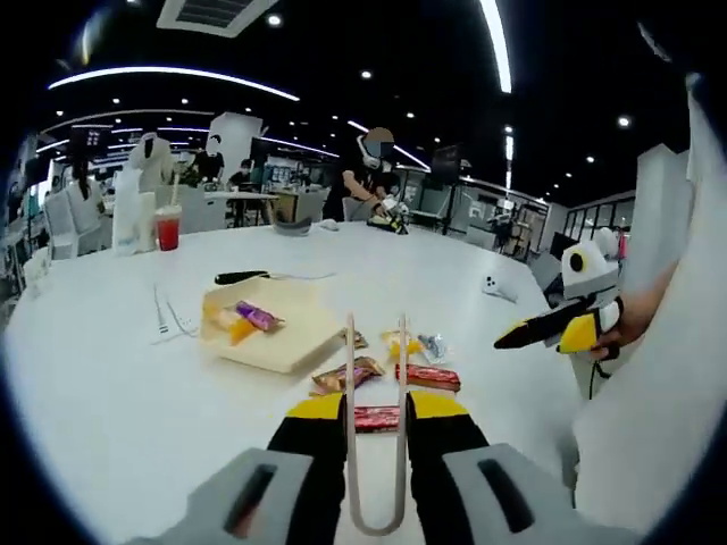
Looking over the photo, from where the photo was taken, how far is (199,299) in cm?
34.6

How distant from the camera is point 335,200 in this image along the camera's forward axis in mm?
1568

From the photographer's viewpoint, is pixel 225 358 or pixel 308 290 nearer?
pixel 225 358

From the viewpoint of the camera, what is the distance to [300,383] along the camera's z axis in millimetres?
247

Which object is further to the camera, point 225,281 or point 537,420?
point 225,281

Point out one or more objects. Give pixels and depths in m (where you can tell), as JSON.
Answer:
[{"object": "tray", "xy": [273, 335], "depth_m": 0.305}, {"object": "table", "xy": [102, 375]}, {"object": "red bar", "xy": [428, 376], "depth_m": 0.281}]

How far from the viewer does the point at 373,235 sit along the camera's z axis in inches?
47.33

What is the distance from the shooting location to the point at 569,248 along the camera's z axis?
21.8 cm

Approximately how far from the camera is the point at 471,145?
4357 millimetres

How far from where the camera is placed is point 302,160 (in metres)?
5.265

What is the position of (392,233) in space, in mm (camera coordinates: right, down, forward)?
(123, -280, 1381)

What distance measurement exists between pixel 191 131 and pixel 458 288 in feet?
21.797

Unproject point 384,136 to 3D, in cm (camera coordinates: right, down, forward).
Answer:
(9.4, -103.3, 149.3)

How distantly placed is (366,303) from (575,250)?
1.224ft

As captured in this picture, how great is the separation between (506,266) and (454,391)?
117.8cm

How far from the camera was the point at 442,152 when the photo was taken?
6.257 feet

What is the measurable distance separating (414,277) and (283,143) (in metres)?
5.917

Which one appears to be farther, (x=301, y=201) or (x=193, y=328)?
(x=301, y=201)
